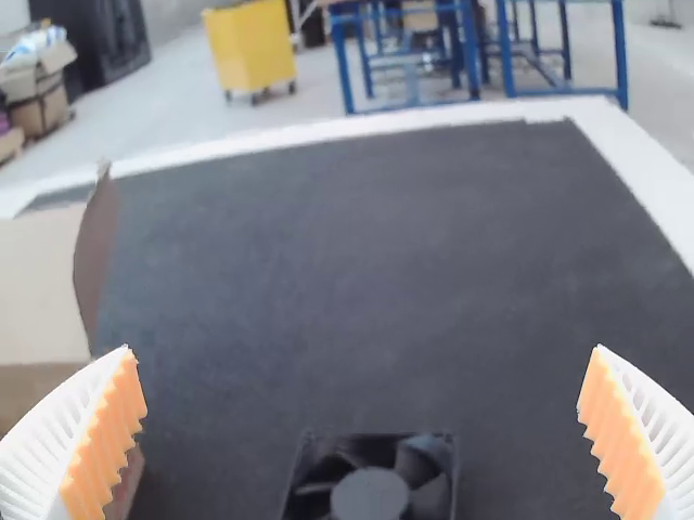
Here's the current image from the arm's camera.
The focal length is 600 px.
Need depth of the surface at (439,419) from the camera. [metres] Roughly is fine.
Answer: 0.38 metres
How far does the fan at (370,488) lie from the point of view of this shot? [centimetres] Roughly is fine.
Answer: 30 centimetres
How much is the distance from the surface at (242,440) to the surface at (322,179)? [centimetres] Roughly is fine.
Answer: 49 centimetres
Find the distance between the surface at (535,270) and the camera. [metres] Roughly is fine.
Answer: 0.52 metres
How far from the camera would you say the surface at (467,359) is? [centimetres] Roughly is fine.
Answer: 43 centimetres
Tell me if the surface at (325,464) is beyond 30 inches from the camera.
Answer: No
